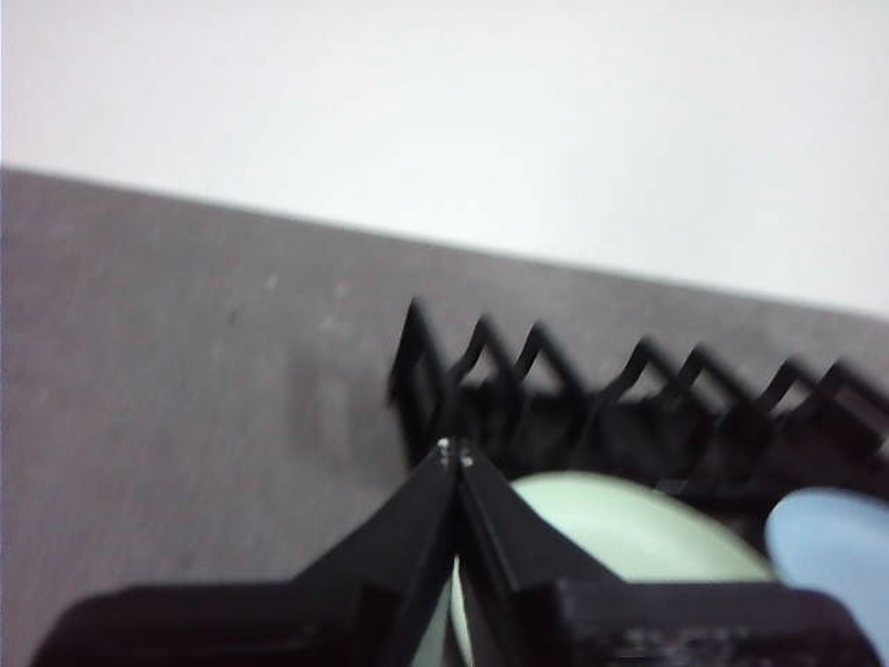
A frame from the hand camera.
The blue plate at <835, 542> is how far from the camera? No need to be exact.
432 millimeters

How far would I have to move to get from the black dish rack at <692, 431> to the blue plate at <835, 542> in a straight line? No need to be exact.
123 millimeters

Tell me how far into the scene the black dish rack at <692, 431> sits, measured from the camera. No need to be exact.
433 millimeters

